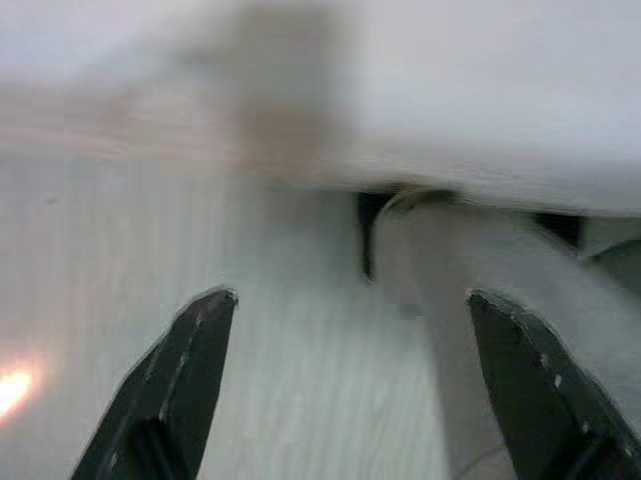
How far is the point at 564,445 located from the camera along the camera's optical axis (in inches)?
2.71

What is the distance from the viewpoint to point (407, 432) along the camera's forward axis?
0.68m

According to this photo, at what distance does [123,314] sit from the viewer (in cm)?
59.4

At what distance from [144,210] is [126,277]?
102 millimetres

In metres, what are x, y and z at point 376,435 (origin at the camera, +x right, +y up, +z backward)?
(0.086, -0.327, -0.676)

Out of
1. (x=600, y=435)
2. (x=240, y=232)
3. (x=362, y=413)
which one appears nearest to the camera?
(x=600, y=435)

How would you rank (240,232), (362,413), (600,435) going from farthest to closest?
(362,413) → (240,232) → (600,435)

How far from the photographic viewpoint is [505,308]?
0.10 meters

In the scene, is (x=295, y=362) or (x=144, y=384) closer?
(x=144, y=384)

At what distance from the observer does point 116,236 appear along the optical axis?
0.57 m

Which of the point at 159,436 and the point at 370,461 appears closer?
the point at 159,436

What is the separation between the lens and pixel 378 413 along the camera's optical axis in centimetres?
66.9

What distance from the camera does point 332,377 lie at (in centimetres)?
64.7

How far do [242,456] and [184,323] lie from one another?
2.226 ft

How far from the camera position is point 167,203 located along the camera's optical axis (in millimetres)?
566

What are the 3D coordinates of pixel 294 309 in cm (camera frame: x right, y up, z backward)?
(-4.4, -10.5, -61.2)

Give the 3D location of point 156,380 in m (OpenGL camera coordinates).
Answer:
(-0.030, -0.025, -0.072)

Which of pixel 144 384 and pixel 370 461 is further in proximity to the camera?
pixel 370 461

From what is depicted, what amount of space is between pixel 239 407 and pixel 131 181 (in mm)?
380

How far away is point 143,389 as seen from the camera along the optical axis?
0.07 meters

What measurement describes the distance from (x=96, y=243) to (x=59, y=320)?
0.13 metres

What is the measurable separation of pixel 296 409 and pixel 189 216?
34.8cm
